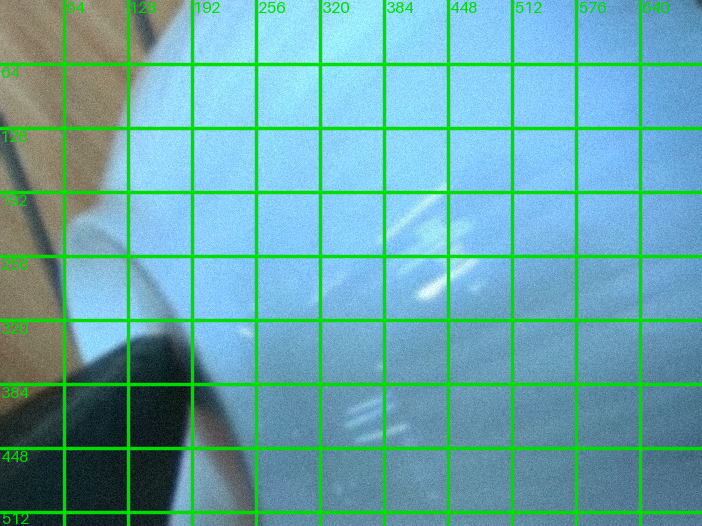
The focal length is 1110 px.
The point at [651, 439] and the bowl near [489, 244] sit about 3 cm from each other.
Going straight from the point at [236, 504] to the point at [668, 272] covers 6 cm.
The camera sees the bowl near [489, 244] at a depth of 12 cm.
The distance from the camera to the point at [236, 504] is 14 cm.
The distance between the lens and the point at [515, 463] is 12 cm.
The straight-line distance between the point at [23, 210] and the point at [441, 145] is 13 cm.
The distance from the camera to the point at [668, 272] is 12 cm.
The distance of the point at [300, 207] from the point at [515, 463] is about 4 cm.
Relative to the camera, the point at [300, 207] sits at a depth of 12 cm.
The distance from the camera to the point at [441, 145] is 12 cm.
